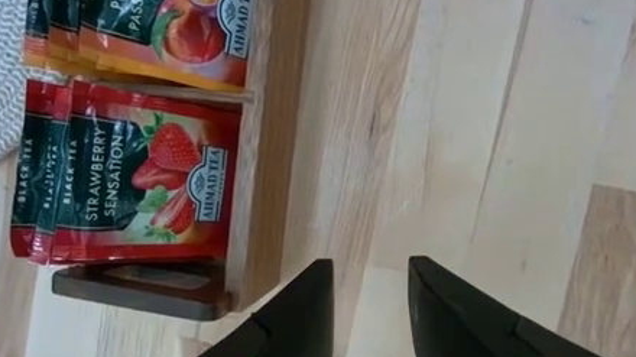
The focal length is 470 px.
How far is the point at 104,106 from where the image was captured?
0.579 feet

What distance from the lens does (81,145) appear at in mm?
174

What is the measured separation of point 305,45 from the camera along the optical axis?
0.22 metres

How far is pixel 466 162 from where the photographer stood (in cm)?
20.5

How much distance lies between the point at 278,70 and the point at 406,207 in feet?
0.27

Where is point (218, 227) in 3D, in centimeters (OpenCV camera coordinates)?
(-4.4, 2.2, 21.0)

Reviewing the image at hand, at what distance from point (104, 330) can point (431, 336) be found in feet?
0.71

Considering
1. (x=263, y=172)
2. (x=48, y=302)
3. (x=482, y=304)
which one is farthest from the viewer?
(x=48, y=302)

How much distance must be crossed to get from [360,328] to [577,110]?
0.443ft

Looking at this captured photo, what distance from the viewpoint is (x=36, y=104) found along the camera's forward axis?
17.2cm

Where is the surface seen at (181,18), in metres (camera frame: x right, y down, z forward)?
(-0.051, -0.060, 0.180)

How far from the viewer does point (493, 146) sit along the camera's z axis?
0.665 feet

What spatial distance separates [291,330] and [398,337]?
0.513 ft

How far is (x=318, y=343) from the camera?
77 mm

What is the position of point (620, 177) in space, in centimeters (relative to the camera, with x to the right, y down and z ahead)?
(12.7, -0.1, 19.1)

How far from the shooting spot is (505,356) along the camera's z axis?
60mm

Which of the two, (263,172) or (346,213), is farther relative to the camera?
(346,213)

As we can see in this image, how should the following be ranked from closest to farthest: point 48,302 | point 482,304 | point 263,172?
point 482,304, point 263,172, point 48,302

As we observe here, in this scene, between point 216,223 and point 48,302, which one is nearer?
point 216,223

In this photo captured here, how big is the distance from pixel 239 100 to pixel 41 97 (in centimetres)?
7.1

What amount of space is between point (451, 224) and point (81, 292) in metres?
0.15

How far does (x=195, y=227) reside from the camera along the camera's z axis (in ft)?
0.67
